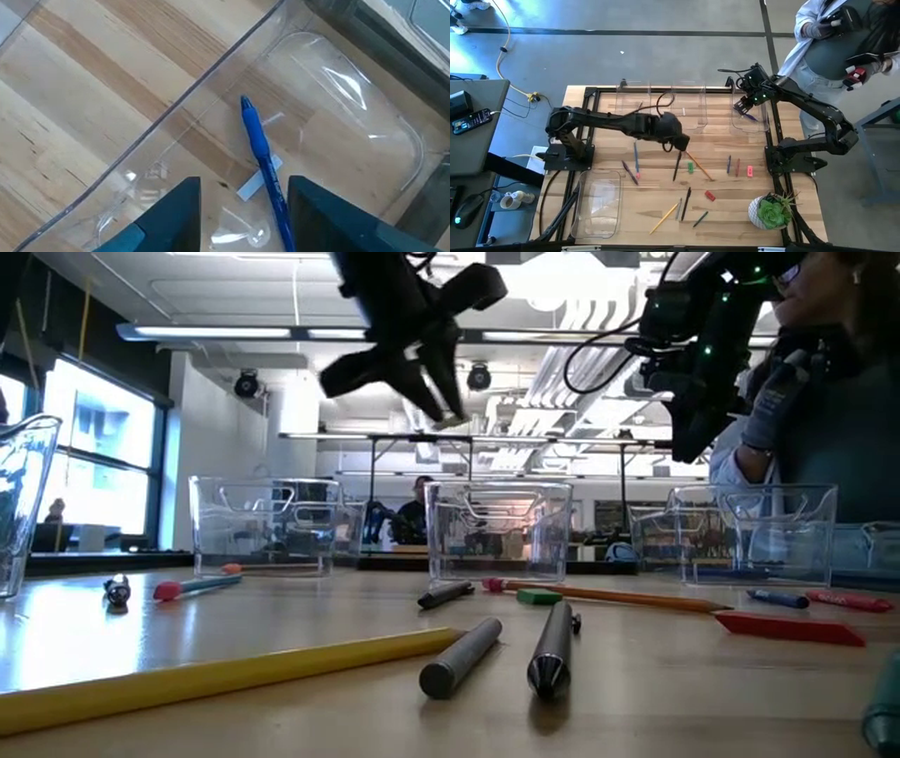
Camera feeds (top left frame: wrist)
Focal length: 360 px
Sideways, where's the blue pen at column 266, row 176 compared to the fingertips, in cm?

Right: 2.6 centimeters.

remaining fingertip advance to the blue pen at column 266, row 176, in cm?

~13.3 centimeters.

